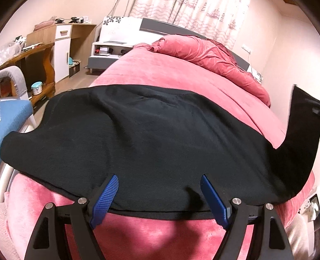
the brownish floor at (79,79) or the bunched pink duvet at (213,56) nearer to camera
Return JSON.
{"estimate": "bunched pink duvet"}

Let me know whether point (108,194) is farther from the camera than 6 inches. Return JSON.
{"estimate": false}

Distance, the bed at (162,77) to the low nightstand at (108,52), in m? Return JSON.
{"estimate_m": 1.46}

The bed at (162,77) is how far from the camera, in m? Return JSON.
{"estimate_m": 0.40}

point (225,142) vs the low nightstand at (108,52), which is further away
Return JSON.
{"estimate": "low nightstand at (108,52)"}

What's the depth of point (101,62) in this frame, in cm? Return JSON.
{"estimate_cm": 128}

